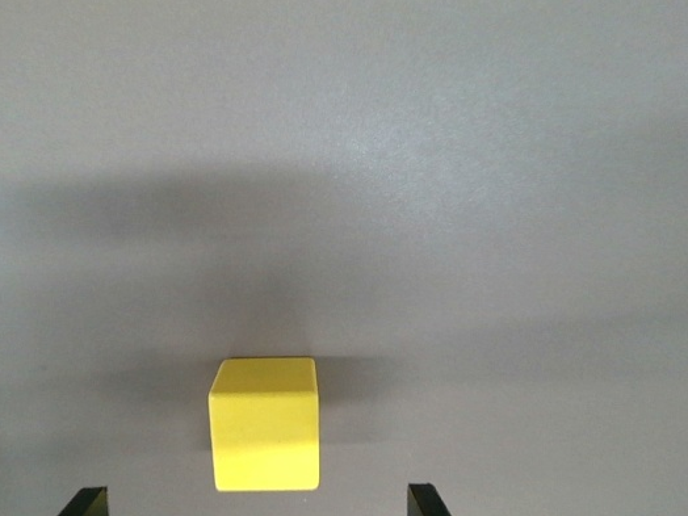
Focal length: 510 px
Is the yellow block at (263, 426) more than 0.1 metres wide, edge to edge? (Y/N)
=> N
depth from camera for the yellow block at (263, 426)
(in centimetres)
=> 22.9 centimetres
